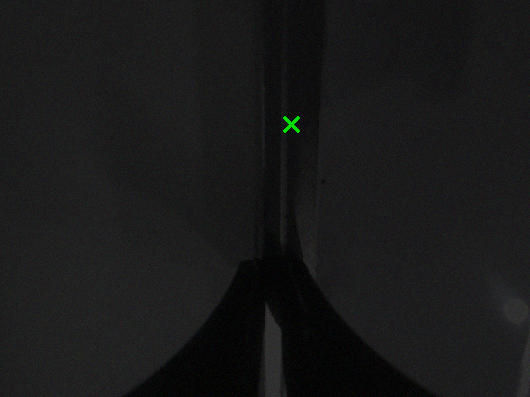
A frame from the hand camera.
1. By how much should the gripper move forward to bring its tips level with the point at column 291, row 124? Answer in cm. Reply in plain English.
Moving straight along its axis, the tool tip reaches the level of the point at column 291, row 124 after 1.4 cm.
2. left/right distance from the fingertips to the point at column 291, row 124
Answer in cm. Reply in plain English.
Measured sideways from the fingers, the position of the point at column 291, row 124 is 0.5 cm right.
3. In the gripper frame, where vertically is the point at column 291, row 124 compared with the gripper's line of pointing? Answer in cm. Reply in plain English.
Seen from the wrist camera, the point at column 291, row 124 sits off the gripper axis vertically, at 5.1 cm up.
